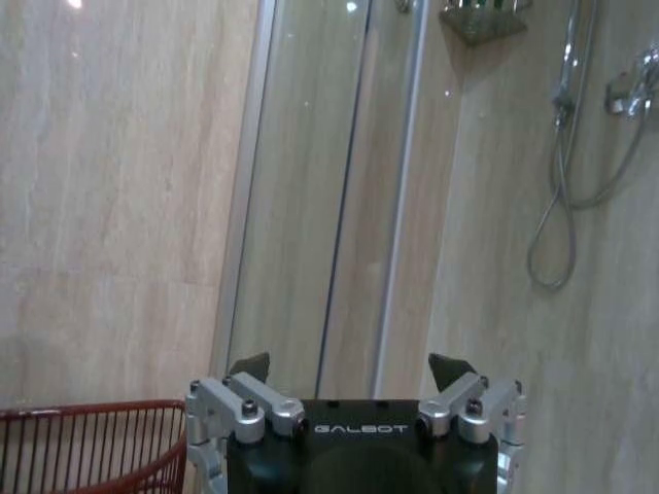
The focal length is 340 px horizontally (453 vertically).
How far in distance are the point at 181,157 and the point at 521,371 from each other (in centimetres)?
106.3

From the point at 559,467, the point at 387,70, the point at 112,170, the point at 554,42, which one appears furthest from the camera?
the point at 554,42

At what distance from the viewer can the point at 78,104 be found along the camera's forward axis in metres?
0.630

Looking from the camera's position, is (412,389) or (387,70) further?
(412,389)

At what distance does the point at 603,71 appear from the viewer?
38.80 inches

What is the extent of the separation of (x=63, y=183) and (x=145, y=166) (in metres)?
0.142

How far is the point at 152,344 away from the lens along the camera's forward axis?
74.4 cm

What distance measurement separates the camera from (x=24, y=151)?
592 millimetres

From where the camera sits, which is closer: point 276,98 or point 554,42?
point 276,98

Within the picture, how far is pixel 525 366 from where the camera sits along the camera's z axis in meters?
1.049

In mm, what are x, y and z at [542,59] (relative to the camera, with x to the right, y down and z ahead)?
(703, -483, 1123)

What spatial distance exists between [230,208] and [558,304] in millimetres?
967

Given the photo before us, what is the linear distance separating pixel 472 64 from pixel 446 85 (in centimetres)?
14.6

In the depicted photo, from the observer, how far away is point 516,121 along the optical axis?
3.819 ft

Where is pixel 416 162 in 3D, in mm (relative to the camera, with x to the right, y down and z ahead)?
(303, -242, 1215)

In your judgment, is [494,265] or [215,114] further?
[494,265]

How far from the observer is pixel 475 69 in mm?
1313

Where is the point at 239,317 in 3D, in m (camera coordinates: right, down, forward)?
(-0.219, 0.117, 0.785)

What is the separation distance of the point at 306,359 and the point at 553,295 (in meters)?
0.847

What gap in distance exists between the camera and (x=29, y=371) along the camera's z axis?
626 mm

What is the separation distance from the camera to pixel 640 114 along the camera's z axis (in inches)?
35.44

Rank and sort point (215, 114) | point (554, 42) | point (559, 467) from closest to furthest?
point (215, 114), point (559, 467), point (554, 42)

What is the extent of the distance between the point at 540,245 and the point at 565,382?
0.314 m
